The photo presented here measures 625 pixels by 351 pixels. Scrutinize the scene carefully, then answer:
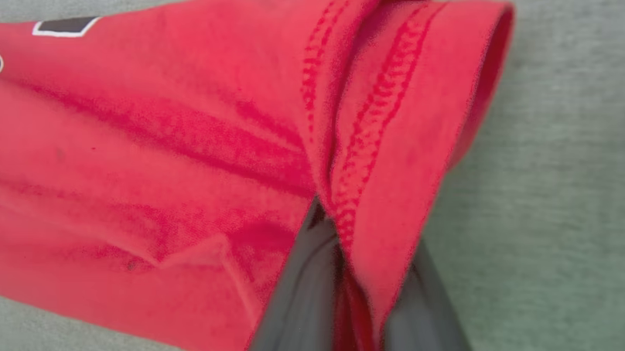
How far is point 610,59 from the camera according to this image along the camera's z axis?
0.275 ft

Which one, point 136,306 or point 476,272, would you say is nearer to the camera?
point 476,272

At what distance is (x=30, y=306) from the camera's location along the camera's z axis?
0.210 m

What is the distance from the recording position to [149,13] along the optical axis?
14.1cm

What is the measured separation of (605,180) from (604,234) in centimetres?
1.3

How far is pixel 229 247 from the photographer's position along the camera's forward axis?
0.129 metres

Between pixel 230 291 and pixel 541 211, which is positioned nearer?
pixel 541 211

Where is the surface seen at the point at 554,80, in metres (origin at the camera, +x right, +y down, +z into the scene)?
(0.062, -0.024, 0.089)

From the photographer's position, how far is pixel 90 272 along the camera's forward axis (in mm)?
173

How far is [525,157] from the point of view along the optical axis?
0.305 ft

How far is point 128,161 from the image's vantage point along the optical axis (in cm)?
15.3

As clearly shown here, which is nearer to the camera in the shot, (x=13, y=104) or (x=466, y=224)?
(x=466, y=224)

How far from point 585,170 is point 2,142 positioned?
243 mm

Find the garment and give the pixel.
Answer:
(168, 129)

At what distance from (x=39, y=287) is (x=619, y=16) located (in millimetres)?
250

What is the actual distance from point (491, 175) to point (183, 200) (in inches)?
4.13

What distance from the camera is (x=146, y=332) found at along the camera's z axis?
0.530 ft

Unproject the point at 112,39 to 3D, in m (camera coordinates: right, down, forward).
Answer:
(-0.075, -0.052, 0.146)
